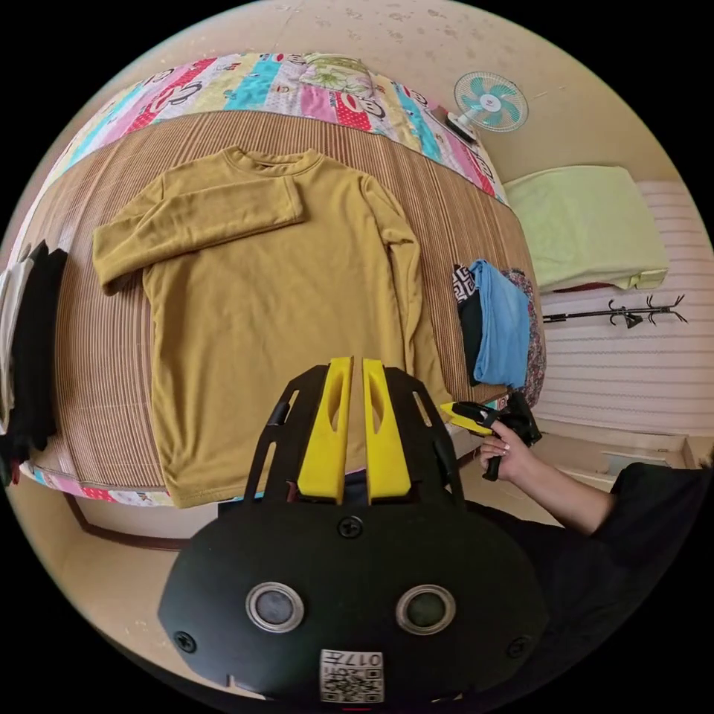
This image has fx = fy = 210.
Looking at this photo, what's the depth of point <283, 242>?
32.1 cm

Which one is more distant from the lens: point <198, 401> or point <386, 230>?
point <386, 230>

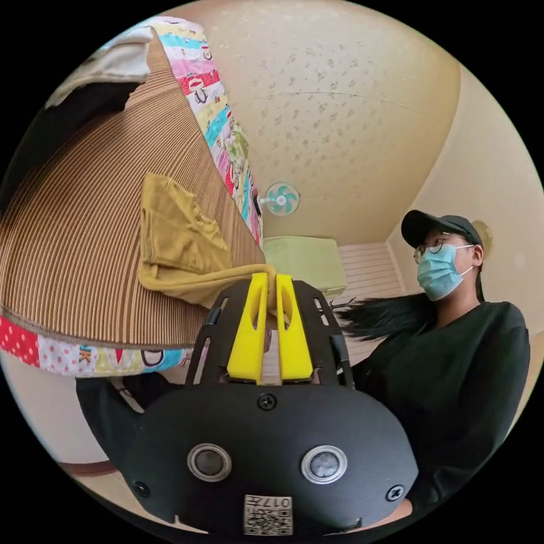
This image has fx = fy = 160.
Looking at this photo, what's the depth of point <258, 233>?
170.6 cm

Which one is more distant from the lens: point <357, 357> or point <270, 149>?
point <357, 357>

